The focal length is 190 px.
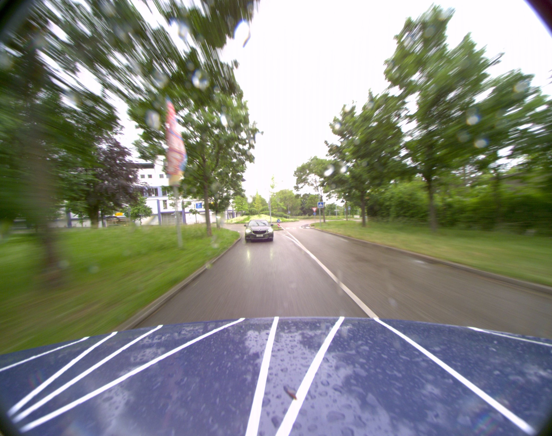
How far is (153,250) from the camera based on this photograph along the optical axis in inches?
312

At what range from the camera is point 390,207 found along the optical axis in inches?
946

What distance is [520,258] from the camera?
527cm

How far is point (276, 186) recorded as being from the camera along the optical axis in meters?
50.7

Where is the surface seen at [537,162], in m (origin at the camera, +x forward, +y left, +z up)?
(11.39, -15.30, 3.39)

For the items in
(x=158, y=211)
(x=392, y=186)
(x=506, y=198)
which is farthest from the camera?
(x=158, y=211)

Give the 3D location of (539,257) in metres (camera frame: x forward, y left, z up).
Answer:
(5.40, -7.29, -1.02)

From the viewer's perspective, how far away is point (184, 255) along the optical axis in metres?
7.51

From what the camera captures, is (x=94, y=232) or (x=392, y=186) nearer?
(x=94, y=232)

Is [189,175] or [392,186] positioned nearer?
[189,175]

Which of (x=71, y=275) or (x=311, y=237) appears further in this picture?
(x=311, y=237)

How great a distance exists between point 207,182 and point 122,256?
8.98 m

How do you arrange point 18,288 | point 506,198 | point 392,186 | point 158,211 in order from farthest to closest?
point 158,211
point 392,186
point 506,198
point 18,288

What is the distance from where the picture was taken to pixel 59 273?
3596 millimetres

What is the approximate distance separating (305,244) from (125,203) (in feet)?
76.3

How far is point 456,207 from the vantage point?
653 inches

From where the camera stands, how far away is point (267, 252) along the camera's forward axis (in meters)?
9.39

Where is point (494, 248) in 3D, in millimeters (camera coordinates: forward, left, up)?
(6625, -7434, -964)

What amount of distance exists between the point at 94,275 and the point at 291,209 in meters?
66.8

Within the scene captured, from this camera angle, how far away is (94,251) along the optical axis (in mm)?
7147

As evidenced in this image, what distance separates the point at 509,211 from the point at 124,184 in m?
35.5

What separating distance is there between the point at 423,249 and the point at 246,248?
313 inches

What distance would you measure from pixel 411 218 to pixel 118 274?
77.4 ft
